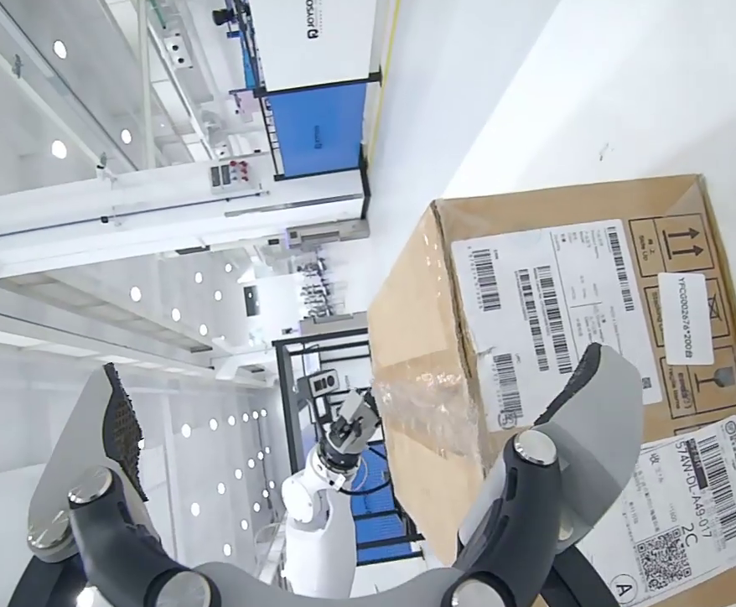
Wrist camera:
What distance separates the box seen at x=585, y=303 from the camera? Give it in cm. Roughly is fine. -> 21 cm
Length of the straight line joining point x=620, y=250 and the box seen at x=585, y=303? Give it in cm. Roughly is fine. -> 4 cm
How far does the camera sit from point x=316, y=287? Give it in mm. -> 6033 mm
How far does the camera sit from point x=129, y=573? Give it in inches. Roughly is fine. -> 2 in
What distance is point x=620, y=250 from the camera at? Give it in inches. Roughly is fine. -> 9 in
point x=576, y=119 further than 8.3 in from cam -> Yes
